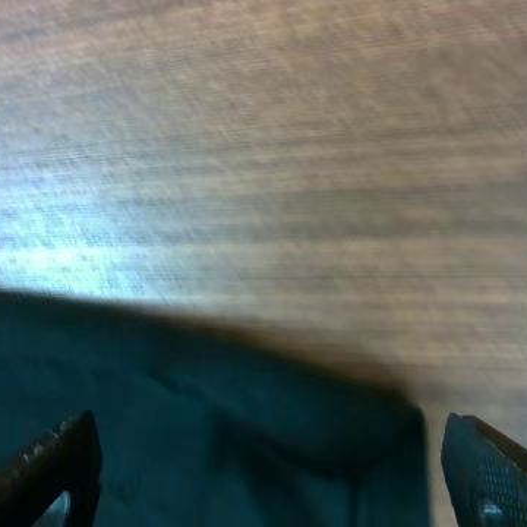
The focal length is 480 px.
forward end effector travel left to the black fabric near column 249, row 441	2.0 cm
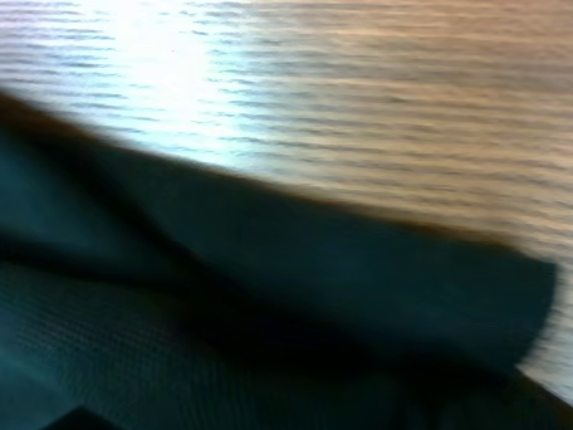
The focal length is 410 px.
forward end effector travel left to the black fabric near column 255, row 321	1.3 cm
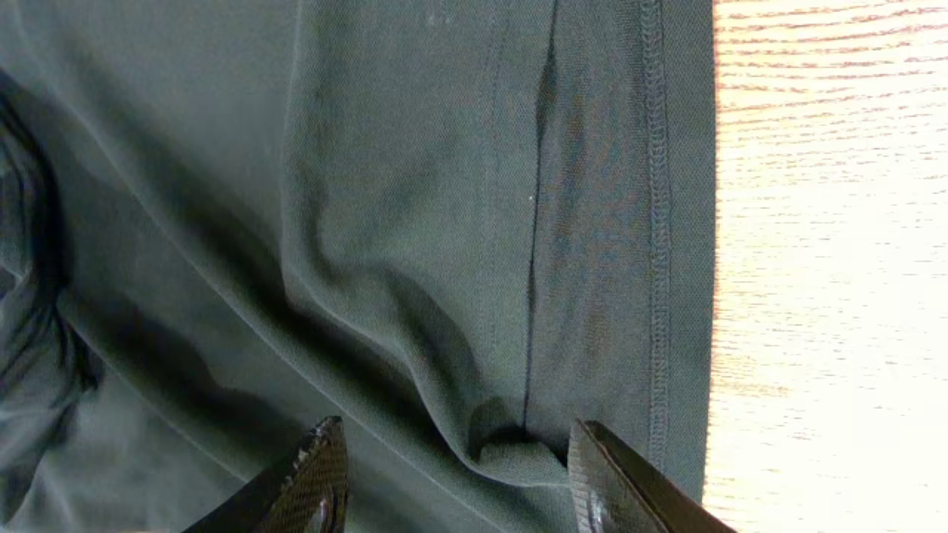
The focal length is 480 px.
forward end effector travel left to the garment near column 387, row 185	11.0 cm
